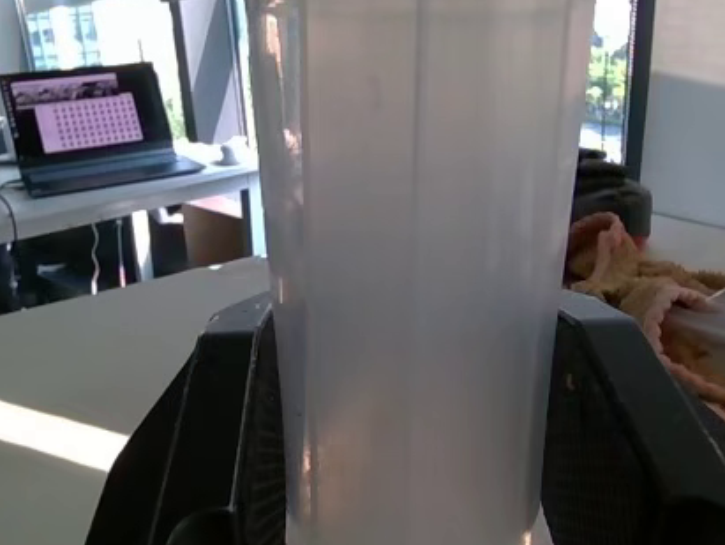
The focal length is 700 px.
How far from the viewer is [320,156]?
0.074 metres

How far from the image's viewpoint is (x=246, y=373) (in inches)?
2.96

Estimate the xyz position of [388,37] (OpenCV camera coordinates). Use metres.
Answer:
(0.003, -0.023, 0.068)

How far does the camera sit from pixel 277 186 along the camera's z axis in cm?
7.8

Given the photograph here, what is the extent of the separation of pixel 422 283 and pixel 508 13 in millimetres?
28

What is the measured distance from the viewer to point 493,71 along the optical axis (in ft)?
0.228

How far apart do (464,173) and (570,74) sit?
15 millimetres

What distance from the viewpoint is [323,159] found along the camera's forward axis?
74 millimetres

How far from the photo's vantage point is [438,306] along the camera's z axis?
0.075 metres

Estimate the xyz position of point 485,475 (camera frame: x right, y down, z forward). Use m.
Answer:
(0.014, 0.024, 0.082)

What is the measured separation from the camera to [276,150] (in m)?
0.077

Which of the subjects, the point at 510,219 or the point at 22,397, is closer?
the point at 510,219

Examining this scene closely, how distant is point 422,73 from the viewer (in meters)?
0.069

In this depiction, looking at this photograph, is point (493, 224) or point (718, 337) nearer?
point (493, 224)

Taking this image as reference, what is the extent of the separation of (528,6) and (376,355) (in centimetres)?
3.9

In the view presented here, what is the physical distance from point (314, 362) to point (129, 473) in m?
0.025

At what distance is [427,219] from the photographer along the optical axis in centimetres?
7.3

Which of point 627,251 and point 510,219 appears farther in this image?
point 627,251

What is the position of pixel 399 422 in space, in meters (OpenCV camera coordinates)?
(0.004, 0.017, 0.079)

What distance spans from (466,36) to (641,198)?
0.606 m
